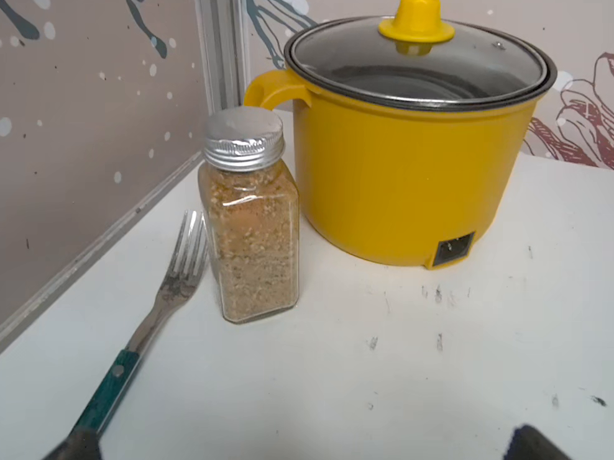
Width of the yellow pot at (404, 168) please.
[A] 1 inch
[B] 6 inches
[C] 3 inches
B
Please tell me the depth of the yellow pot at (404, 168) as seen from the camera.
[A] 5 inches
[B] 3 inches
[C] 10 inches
C
